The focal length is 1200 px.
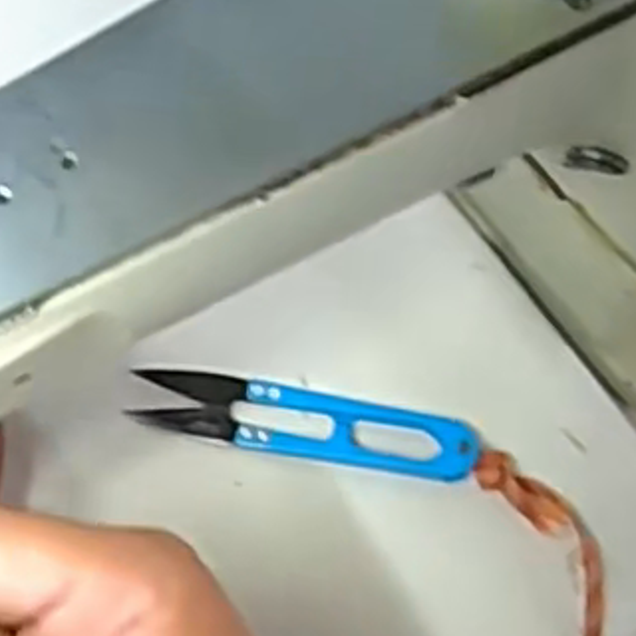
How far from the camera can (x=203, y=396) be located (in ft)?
1.194

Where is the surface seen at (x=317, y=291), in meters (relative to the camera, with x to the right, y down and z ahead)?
(0.000, -0.008, 0.376)

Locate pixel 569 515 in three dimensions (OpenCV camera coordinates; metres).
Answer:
(0.071, 0.056, 0.347)

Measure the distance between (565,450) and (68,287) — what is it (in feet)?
0.596

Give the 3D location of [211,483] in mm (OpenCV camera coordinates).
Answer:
(-31, 48, 351)

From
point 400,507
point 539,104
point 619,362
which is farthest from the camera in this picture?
point 619,362

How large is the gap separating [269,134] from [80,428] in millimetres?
147

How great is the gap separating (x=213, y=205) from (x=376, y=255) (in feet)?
0.475

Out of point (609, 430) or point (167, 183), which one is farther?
point (609, 430)

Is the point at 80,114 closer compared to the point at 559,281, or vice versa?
the point at 80,114

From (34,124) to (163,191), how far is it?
30 millimetres

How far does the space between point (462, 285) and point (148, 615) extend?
0.592ft

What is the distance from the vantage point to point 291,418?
0.360 metres

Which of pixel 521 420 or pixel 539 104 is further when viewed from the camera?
pixel 521 420

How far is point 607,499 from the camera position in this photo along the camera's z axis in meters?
0.353

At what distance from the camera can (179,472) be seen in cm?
35.3

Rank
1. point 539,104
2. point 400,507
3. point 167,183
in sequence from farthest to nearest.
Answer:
1. point 400,507
2. point 539,104
3. point 167,183

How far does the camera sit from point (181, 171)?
241 millimetres

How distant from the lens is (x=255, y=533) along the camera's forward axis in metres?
0.344

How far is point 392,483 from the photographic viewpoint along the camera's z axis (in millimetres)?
353

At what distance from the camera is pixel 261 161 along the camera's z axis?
0.802 ft

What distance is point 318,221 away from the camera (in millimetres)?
262

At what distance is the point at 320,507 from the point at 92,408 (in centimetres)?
7.5
